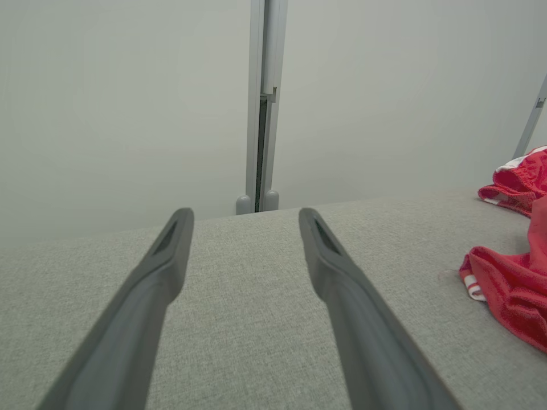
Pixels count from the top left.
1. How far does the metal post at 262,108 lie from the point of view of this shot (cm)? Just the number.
66.4
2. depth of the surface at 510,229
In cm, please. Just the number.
37.7
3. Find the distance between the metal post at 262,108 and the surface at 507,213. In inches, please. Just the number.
20.0
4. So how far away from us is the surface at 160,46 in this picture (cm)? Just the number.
50.6
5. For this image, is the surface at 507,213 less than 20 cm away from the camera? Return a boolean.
false
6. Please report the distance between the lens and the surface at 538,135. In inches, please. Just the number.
41.3
